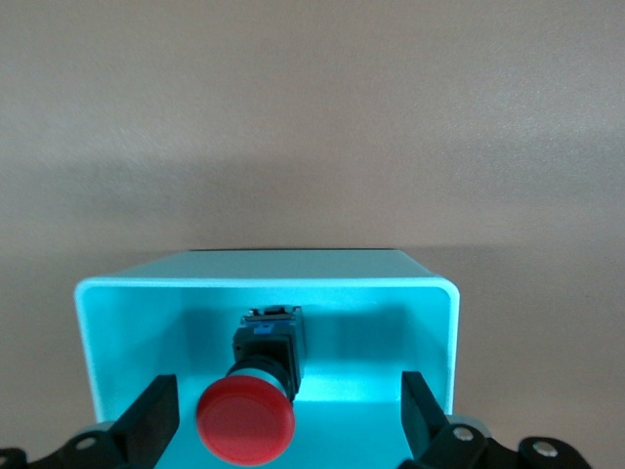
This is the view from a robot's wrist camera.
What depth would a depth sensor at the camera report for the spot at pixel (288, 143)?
around 19.4 centimetres
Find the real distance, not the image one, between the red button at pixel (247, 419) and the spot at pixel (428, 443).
around 6.5 centimetres
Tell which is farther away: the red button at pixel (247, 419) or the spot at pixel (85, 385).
the spot at pixel (85, 385)
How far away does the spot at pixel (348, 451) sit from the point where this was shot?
around 18.9 centimetres
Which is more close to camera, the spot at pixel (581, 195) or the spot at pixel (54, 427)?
the spot at pixel (581, 195)
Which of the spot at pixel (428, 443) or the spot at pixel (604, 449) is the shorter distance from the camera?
the spot at pixel (428, 443)
